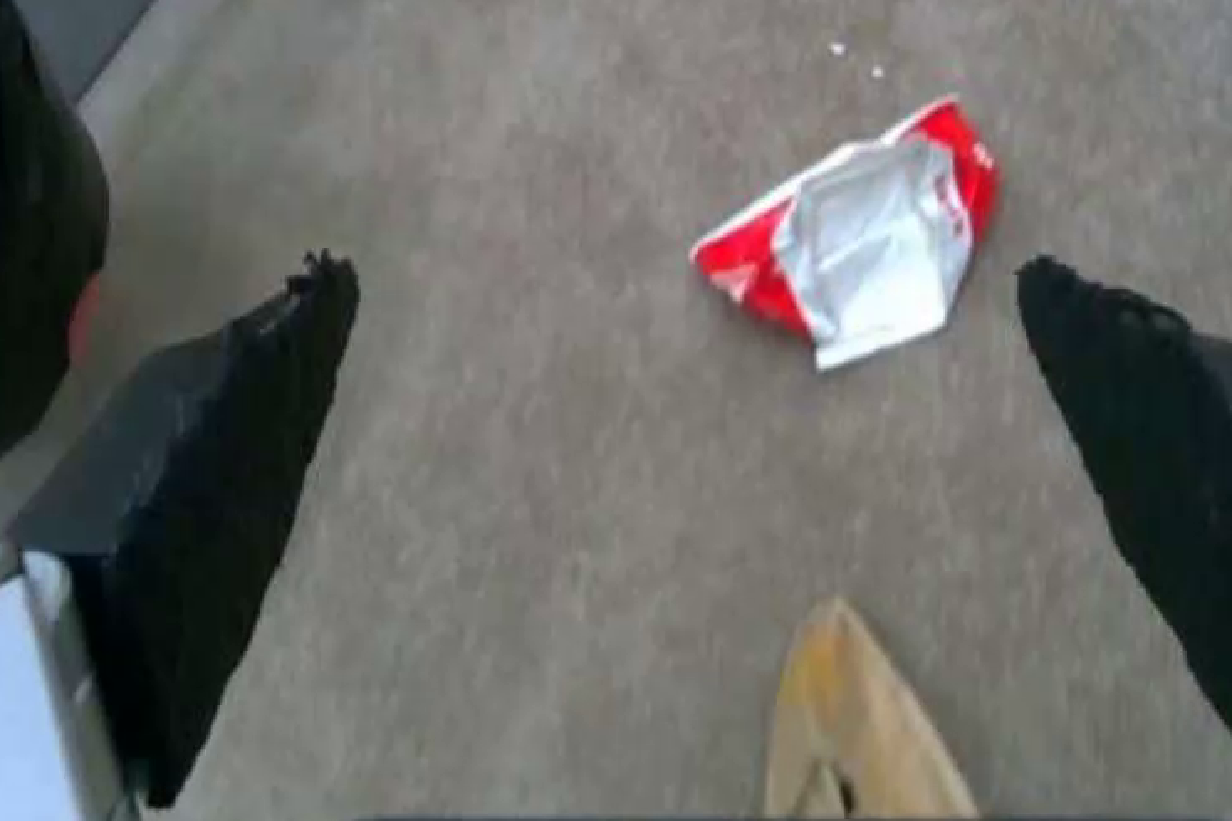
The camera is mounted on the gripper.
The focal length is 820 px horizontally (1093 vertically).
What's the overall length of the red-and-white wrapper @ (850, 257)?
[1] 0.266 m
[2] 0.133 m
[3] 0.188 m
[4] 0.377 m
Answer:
2
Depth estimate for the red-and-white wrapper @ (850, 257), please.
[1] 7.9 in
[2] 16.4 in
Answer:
2
